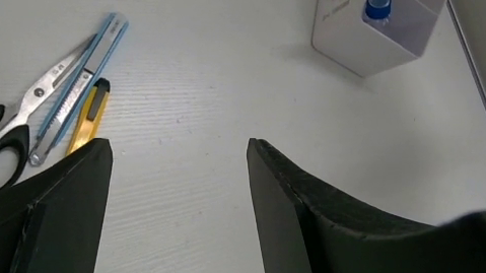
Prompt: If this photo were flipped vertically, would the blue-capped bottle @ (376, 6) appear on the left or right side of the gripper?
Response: right

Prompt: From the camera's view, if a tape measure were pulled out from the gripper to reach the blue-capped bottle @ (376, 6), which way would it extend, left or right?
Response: right

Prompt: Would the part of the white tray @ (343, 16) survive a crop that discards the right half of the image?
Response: no

